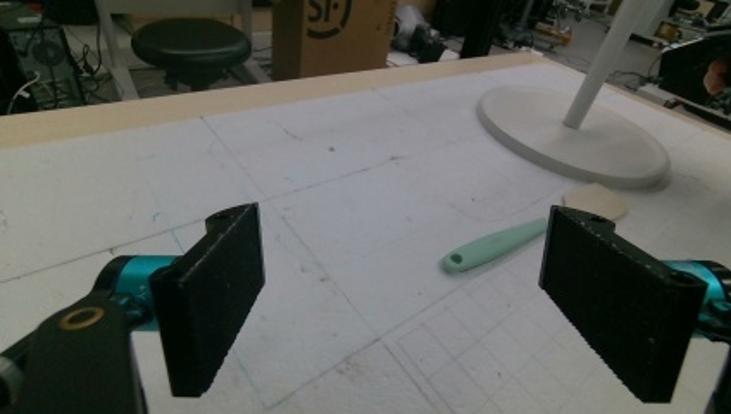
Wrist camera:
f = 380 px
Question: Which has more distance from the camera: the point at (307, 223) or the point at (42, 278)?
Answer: the point at (307, 223)

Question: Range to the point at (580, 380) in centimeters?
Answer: approximately 19.5 cm

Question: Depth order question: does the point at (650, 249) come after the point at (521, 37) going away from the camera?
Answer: no

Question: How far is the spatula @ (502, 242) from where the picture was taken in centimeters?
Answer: approximately 26.3 cm

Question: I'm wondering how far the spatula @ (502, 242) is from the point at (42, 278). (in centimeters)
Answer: approximately 27.2 cm

